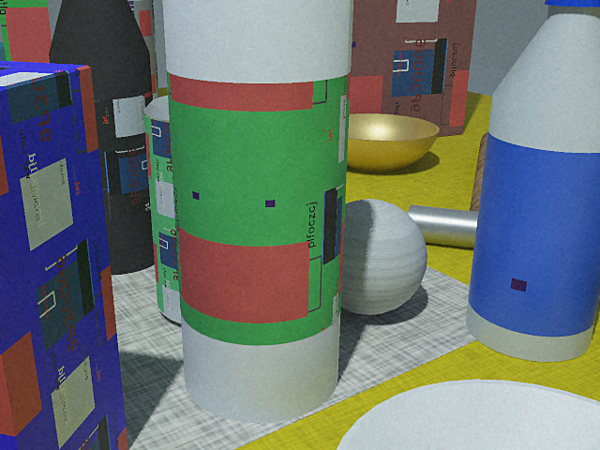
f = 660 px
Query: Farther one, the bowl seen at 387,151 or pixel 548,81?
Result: bowl seen at 387,151
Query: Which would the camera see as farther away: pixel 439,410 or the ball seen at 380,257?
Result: ball seen at 380,257
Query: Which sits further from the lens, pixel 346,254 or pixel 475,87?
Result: pixel 475,87
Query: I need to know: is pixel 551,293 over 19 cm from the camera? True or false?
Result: true
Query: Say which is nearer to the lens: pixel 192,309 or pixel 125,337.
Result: pixel 192,309
